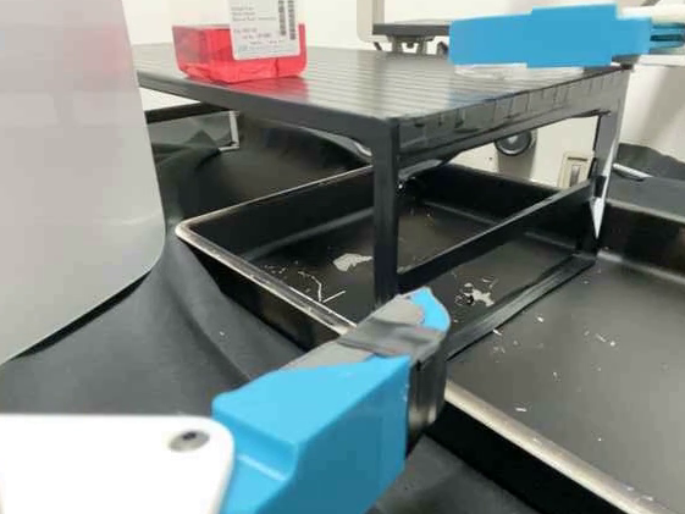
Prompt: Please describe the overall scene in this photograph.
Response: A black slatted rack stands over black trays that contain scattered pale scraps, with dark fabric spread around them. A translucent red container bearing a white printed label rests on top of the rack. Blue and white gripper parts are visible in the foreground and at the upper right, and a translucent white panel-like object stands on the left.

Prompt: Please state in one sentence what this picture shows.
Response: The picture shows a robotic workspace with blue gripper parts near a black rack, black trays and a red container with a white label.

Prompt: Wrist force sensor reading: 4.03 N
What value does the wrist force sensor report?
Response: The wrist force sensor reports 4.03 N.

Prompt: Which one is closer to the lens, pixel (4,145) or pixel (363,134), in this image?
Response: pixel (363,134)

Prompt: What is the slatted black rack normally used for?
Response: It is normally used to hold or store items on a raised surface.

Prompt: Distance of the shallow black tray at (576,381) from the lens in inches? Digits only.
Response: 11.4

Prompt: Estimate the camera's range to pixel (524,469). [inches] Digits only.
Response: 7.9

